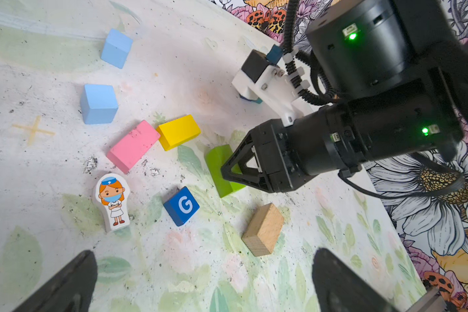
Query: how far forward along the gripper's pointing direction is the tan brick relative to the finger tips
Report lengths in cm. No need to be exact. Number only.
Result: 14
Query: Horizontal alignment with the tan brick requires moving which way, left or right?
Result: right
